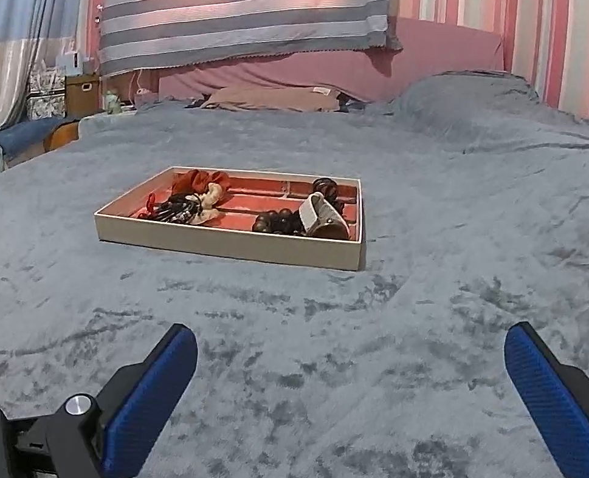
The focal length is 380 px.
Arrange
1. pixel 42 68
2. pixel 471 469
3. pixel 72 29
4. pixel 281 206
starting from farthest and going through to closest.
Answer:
pixel 72 29, pixel 42 68, pixel 281 206, pixel 471 469

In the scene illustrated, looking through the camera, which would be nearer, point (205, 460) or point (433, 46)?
point (205, 460)

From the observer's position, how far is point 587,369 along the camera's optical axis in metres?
0.230

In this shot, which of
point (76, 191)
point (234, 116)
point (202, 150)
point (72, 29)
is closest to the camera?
point (76, 191)

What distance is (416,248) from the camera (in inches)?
17.26

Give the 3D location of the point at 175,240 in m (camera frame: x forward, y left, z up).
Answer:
(0.416, 0.137, -0.003)

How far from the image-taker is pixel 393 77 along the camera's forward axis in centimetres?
184.7

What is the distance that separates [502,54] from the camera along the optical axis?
1743 mm

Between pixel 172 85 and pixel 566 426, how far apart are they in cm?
224.3

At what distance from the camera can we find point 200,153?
87.0 centimetres

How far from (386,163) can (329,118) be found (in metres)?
0.681

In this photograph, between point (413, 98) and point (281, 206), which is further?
point (413, 98)

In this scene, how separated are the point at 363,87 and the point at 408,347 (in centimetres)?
185.4

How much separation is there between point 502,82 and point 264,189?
1516mm

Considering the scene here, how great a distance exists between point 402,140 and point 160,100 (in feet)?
4.469

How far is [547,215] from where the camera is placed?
0.447m

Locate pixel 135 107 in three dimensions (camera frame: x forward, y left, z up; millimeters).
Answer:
(2026, 976, 765)

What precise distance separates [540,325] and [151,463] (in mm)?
334

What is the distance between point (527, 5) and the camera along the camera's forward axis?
143.6 centimetres

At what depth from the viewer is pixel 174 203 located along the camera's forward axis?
491mm

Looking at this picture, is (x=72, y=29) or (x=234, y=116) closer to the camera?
(x=234, y=116)

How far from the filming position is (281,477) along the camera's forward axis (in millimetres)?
184

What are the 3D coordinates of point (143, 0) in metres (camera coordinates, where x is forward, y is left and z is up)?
(1.744, 0.933, 1.350)
